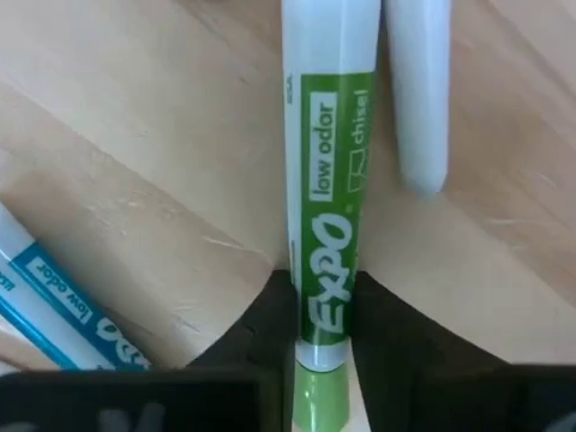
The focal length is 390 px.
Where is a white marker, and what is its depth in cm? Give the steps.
Position in the image: (420, 97)
Opposite edges: (394, 97), (448, 97)
Span in the image = 448 - 394 = 54 px
True span: about 1.0 cm
Depth = focal length * true span / span in the image = 390 * 1.0 / 54 = 7.2 cm
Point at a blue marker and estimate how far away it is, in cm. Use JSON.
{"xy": [30, 288], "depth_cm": 9.3}
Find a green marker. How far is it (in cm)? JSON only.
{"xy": [327, 205], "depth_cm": 8.0}
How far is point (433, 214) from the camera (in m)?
0.10
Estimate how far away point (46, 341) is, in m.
0.10
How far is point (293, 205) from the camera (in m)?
0.08
